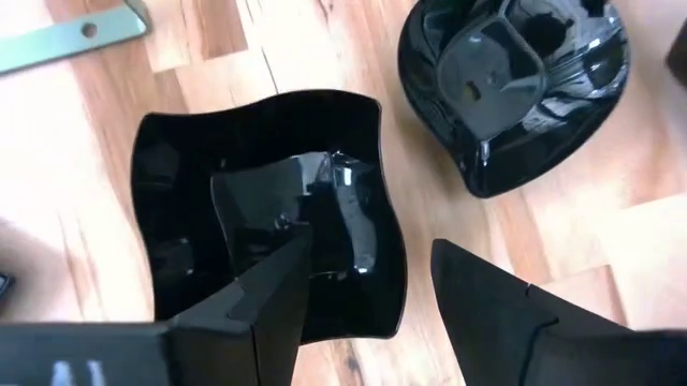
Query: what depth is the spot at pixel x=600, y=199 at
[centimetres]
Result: 16.3 centimetres from the camera.
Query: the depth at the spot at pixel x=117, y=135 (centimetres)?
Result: It's 15.6 centimetres away.
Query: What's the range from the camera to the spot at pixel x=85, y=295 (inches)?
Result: It's about 6.0 inches away.
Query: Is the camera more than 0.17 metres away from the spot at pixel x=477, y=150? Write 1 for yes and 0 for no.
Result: 0
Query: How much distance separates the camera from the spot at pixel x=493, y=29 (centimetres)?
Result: About 13.8 centimetres.
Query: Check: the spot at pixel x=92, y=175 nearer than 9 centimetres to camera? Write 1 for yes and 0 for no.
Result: 0
